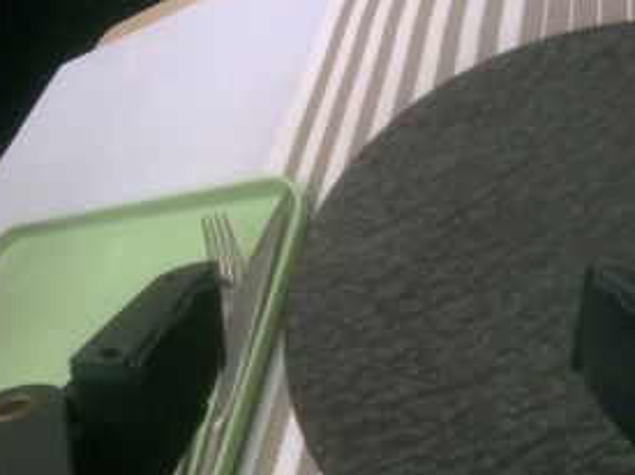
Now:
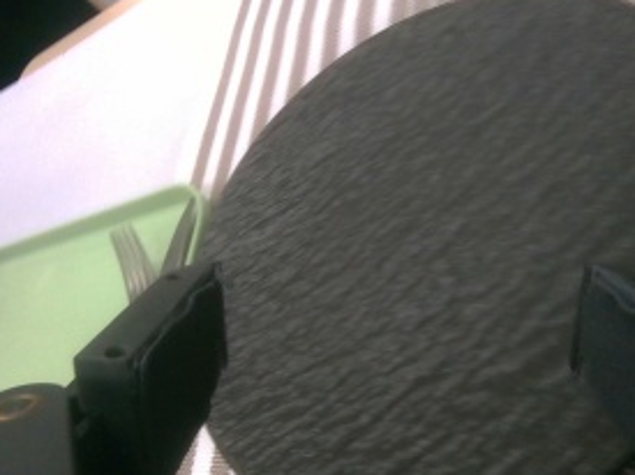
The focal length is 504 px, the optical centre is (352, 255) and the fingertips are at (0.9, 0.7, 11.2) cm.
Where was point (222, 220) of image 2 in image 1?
[327, 222]
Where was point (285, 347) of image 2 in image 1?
[394, 367]
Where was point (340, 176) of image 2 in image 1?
[462, 193]
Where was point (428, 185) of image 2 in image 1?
[567, 217]
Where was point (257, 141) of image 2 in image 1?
[371, 144]
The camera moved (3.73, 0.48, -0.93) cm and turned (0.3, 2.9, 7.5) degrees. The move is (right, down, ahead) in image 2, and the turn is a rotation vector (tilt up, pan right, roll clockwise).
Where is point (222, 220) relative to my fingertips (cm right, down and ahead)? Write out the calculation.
Match in image 1: (327, 222)
Lens distortion: small
With the camera's turn undone = (327, 222) rotated by (-0.3, -2.9, -7.5) degrees = (297, 230)
Shift in x = 297 − 222 = 75 px
Pixels from centre = 297 − 352 = -55 px
Depth = (focal length × move right − pixels from centre × move ahead) ÷ shift = (504 × 3.73 − (-55) × (-0.93)) ÷ 75 = (1879.92 − 51.15) ÷ 75 = 1828.77 ÷ 75 = 24.4 cm
Right of the camera = (x − centre x) × depth ÷ focal length = (222 − 352) × 24.4 ÷ 504 = -6.3 cm
Down from the camera = (y − centre y) × depth ÷ focal length = (220 − 255) × 24.4 ÷ 504 = -1.7 cm
From the fingertips = (right, down, depth) − fingertips = (-6.3, -1.7, 24.4) − (0.9, 0.7, 11.2) = (-7.2, -2.4, 13.2) cm
Is that point where the fingertips would close? no
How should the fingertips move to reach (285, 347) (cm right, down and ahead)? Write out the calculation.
Match in image 1: (394, 367)
Lens distortion: small
With the camera's turn undone = (394, 367) rotated by (-0.3, -2.9, -7.5) degrees = (383, 365)
Shift in x = 383 − 285 = 98 px
Pixels from centre = 383 − 352 = 31 px
Depth = (focal length × move right − pixels from centre × move ahead) ÷ shift = (504 × 3.73 − 31 × (-0.93)) ÷ 98 = (1879.92 − (-28.83)) ÷ 98 = 1908.75 ÷ 98 = 19.5 cm
Right of the camera = (x − centre x) × depth ÷ focal length = (285 − 352) × 19.5 ÷ 504 = -2.6 cm
Down from the camera = (y − centre y) × depth ÷ focal length = (347 − 255) × 19.5 ÷ 504 = 3.6 cm
From the fingertips = (right, down, depth) − fingertips = (-2.6, 3.6, 19.5) − (0.9, 0.7, 11.2) = (-3.5, 2.9, 8.3) cm
Is that point where the fingertips would close? no
